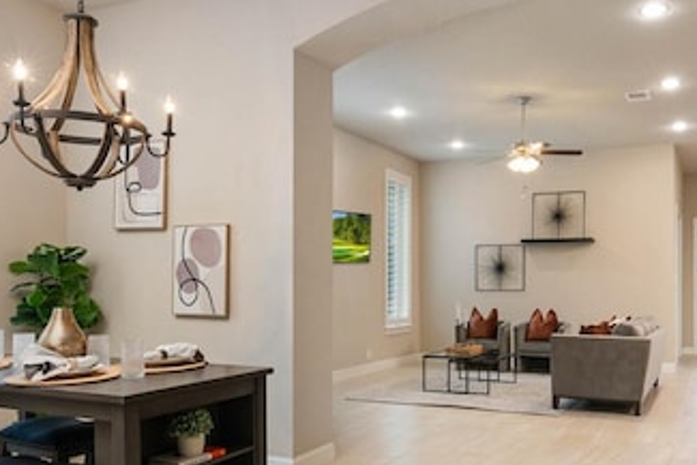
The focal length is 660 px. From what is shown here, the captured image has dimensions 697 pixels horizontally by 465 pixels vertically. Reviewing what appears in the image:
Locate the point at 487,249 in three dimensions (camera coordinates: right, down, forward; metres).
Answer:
(2.10, 0.27, 9.64)

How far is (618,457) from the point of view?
4204 mm

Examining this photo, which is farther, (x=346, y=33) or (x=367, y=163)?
(x=367, y=163)

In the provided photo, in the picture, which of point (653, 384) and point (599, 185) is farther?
point (599, 185)

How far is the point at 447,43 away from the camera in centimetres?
543

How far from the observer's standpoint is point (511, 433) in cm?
497

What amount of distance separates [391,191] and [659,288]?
3.98 m

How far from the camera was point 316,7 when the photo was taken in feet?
13.9

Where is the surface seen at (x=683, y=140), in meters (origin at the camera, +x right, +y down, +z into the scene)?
(4.42, -1.22, 8.36)

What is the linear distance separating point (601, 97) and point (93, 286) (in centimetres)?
502

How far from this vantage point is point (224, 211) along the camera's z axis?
447 centimetres

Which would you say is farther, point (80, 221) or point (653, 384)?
point (653, 384)

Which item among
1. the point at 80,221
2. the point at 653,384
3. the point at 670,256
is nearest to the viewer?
the point at 80,221

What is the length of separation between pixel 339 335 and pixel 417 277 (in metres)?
2.47

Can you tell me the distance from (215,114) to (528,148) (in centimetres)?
336

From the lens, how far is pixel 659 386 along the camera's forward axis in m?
7.22

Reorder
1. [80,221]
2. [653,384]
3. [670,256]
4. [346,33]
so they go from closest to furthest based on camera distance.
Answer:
[346,33] → [80,221] → [653,384] → [670,256]

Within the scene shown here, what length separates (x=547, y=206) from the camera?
9.34m

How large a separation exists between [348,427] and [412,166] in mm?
5432

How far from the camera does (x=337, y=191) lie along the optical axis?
8146mm

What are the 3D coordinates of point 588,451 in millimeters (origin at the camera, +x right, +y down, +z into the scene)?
(1715, 1559, 4389)

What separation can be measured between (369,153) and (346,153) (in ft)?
1.97

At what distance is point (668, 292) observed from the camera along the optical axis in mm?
8432
